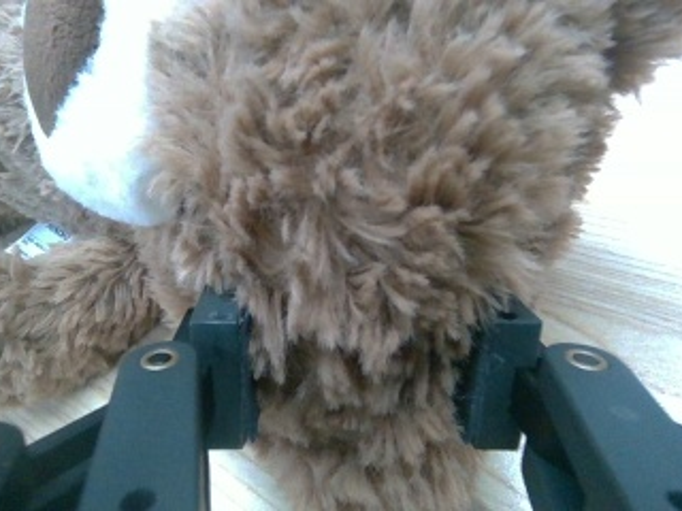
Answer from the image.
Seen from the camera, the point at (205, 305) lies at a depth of 77 millimeters.
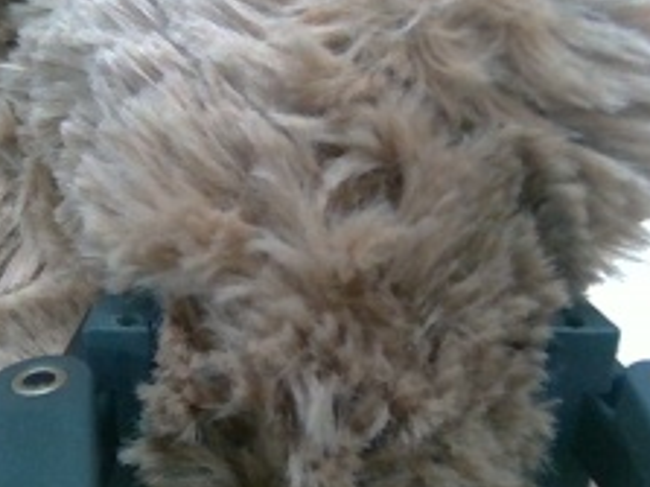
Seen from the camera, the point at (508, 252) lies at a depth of 77 millimeters.
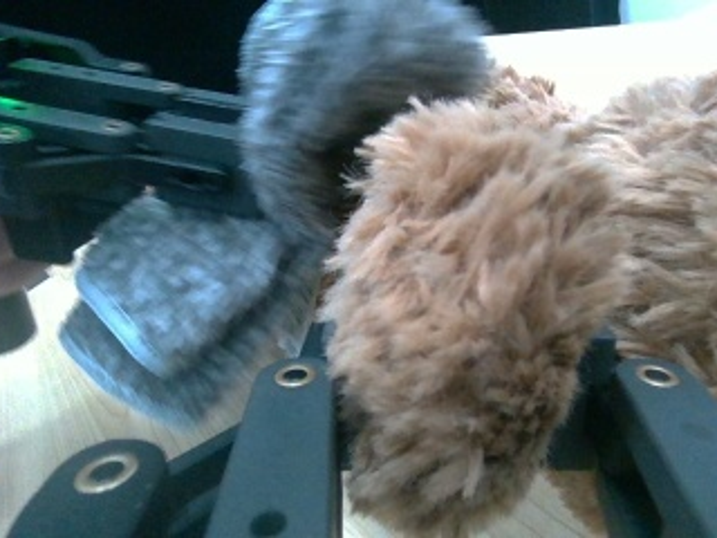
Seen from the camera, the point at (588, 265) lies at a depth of 65 millimeters.
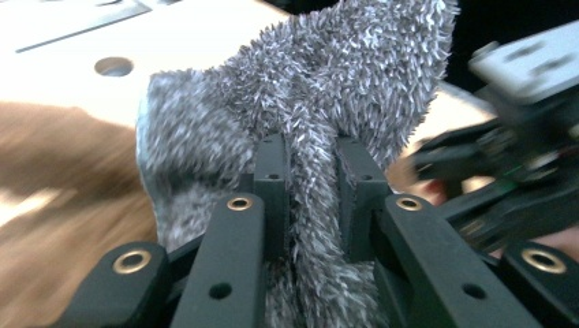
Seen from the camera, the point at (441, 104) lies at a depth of 352 millimeters.
